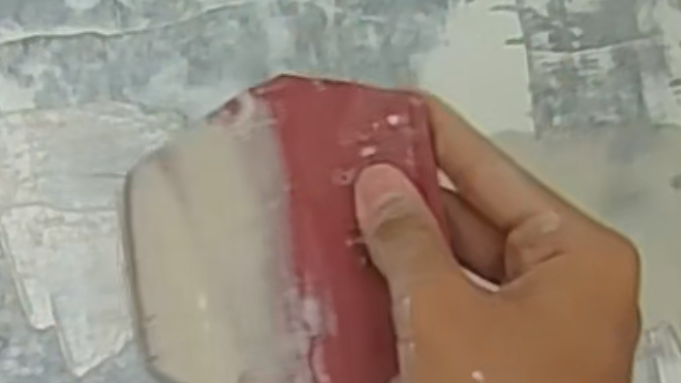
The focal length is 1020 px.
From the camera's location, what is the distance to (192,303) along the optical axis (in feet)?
1.004

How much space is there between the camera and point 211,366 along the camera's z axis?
0.300 meters

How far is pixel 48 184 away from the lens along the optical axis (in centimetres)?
31.8

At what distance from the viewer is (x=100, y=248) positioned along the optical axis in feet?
1.042

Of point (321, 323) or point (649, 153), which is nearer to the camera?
point (321, 323)

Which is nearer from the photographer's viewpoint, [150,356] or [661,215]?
[150,356]

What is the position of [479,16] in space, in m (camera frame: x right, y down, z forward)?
(0.053, -0.067, 0.394)

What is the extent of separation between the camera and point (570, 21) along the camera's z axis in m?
0.408

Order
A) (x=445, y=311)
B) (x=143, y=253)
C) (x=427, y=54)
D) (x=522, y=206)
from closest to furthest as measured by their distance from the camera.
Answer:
(x=445, y=311), (x=522, y=206), (x=143, y=253), (x=427, y=54)

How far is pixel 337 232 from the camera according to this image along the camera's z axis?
30.4 cm

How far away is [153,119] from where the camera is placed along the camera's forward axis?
336 millimetres

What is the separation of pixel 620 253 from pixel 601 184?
122mm

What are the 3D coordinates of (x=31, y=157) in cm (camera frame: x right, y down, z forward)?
(-9.6, -1.1, 31.8)

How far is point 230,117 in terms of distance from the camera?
0.316 metres

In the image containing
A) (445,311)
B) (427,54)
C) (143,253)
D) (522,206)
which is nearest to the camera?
(445,311)

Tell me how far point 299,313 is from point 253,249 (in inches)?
0.95

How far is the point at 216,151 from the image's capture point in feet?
1.035

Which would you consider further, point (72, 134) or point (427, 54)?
point (427, 54)

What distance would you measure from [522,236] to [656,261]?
13.1 centimetres

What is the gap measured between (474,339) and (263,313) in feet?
0.257

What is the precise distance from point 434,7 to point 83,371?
186 mm

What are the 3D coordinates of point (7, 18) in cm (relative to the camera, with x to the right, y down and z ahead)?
(-10.6, -5.5, 32.8)

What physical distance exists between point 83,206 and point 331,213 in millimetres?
79
